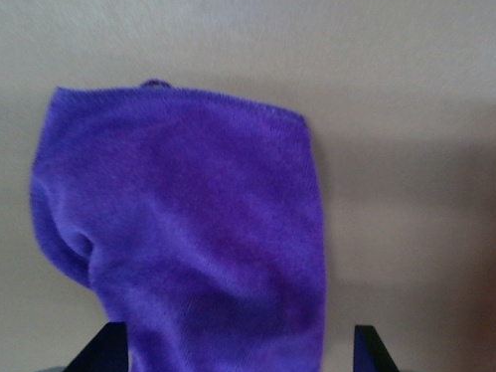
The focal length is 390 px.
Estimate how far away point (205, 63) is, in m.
0.182
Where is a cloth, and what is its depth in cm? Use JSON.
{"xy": [199, 251], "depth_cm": 18.2}
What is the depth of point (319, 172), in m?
0.194
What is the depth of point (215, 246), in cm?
18.3
